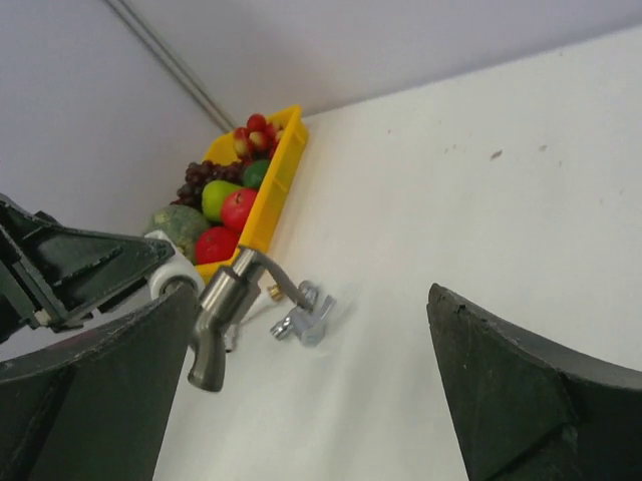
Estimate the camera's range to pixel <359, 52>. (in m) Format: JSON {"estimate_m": 0.672}
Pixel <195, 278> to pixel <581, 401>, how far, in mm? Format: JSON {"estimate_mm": 260}
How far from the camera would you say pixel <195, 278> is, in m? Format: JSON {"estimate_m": 0.287}
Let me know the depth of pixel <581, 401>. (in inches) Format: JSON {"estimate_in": 2.5}
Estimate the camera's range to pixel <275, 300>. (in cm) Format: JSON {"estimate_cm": 53.6}
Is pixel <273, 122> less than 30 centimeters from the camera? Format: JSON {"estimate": false}
